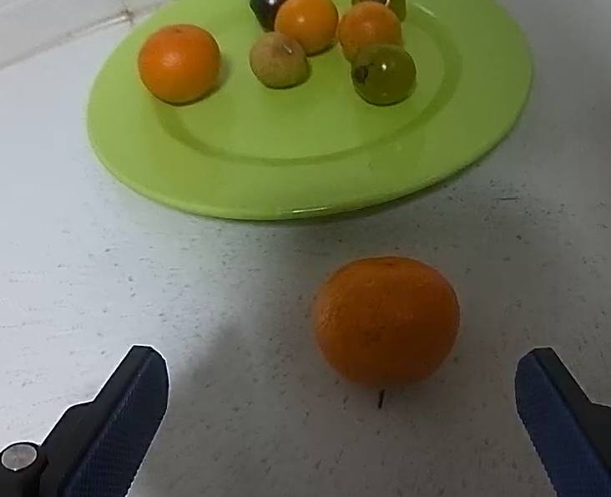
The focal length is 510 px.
### Given 7.8 cm, is point column 475, row 358 nearer the camera than that? Answer in JSON.
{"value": false}

### Measure the straight-line distance from point column 263, row 83 to point column 93, row 449. (Unit: centimeters) Answer in JSON.
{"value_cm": 19.0}

### is point column 12, row 166 further away than 40 cm from cam
Answer in JSON.
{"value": false}

### How far off is point column 263, row 83 from whoever took this picture, in centimeters? Answer in JSON.
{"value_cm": 23.2}

### Given point column 93, row 449 and point column 224, row 453, return the one farther from the camera. Answer in JSON.
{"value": "point column 224, row 453"}

### Range to point column 82, row 311, in centimeters? Answer in JSON.
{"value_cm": 18.0}

### distance from camera to point column 345, row 308, in centimeters? Answer in JSON.
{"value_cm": 13.0}

